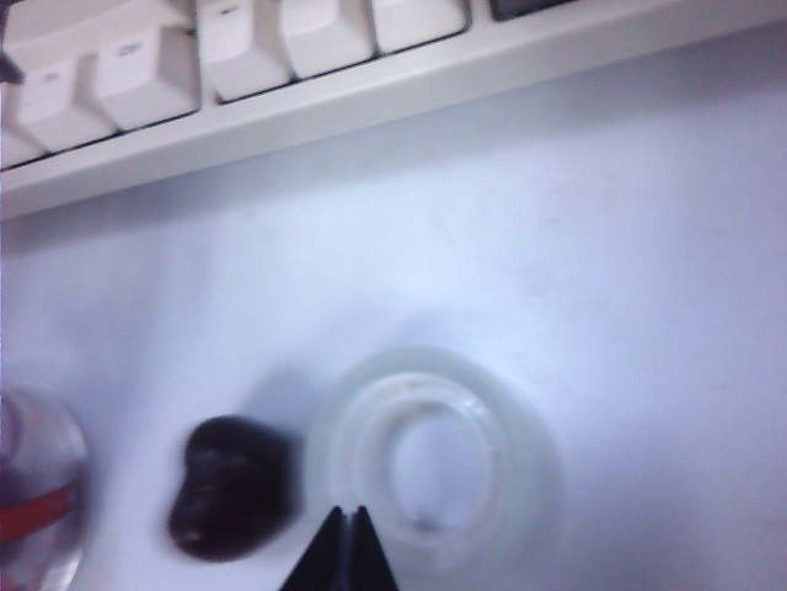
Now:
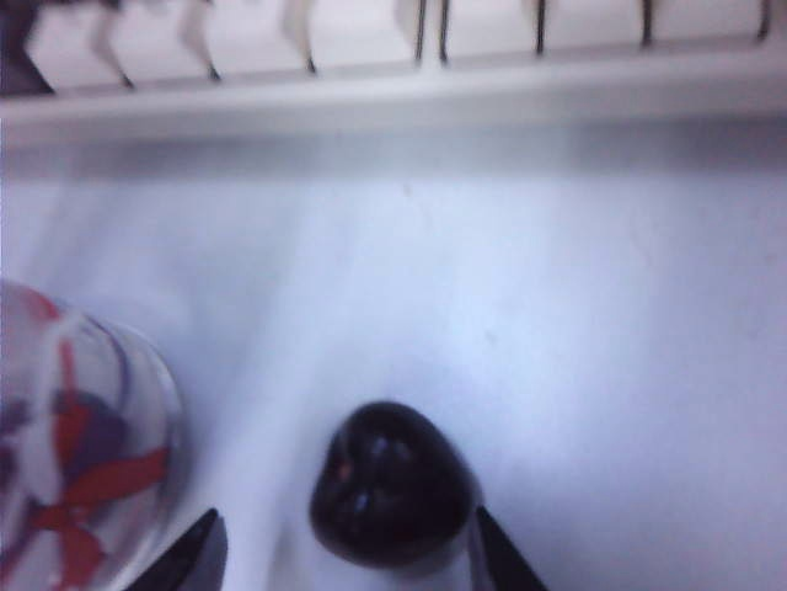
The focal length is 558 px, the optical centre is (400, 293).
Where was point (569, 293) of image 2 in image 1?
[390, 283]
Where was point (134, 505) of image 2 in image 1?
[40, 541]
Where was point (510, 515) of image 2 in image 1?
[356, 497]
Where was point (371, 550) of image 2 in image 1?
[213, 551]
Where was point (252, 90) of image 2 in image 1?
[78, 159]
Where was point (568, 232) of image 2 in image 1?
[385, 226]
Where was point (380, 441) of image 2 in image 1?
[210, 453]
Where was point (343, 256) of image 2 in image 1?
[204, 287]
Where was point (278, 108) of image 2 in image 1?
[103, 170]
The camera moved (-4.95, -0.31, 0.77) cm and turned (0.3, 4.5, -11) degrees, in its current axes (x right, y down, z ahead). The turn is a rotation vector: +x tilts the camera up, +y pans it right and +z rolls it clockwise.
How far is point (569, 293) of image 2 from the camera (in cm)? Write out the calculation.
Same point in image 1: (390, 283)
Lens distortion: small
Without the rotation = (390, 283) rotated by (-0.3, -4.5, 11) degrees = (348, 280)
Disparity in x = 348 - 569 = -221 px
Pixels from centre = 348 - 400 = -52 px
Depth = (focal length * move right - pixels from centre * move ahead) / disparity = (558 * (-4.95) - (-52) * 0.77) / (-221) = (-2762.1 - (-40.04)) / (-221) = -2722.06 / (-221) = 12.3 cm
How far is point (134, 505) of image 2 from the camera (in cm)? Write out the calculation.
Same point in image 1: (40, 541)
Lens distortion: small
Without the rotation = (40, 541) rotated by (-0.3, -4.5, 11) degrees = (-71, 477)
Disparity in x = -71 - 134 = -205 px
Pixels from centre = -71 - 400 = -471 px
Depth = (focal length * move right - pixels from centre * move ahead) / disparity = (558 * (-4.95) - (-471) * 0.77) / (-205) = (-2762.1 - (-362.67)) / (-205) = -2399.43 / (-205) = 11.7 cm
